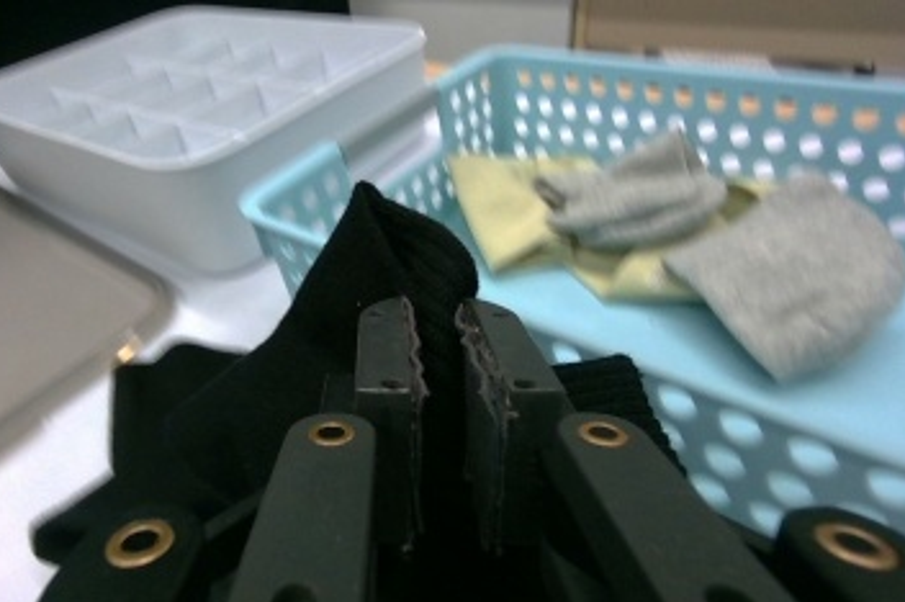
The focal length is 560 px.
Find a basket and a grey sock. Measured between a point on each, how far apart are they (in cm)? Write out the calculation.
Basket: pixel (821, 441), depth: about 12.2 cm
Grey sock: pixel (798, 273), depth: about 22.5 cm
Difference in the image plane: about 8.4 cm
Depth difference = 22.5 - 12.2 = 10.3 cm
Straight-line distance = sqrt(difference in the image plane^2 + depth difference^2) = sqrt(8.4^2 + 10.3^2) = 13.3 cm
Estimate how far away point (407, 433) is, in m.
0.08
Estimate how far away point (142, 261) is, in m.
0.36
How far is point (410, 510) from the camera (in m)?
0.08
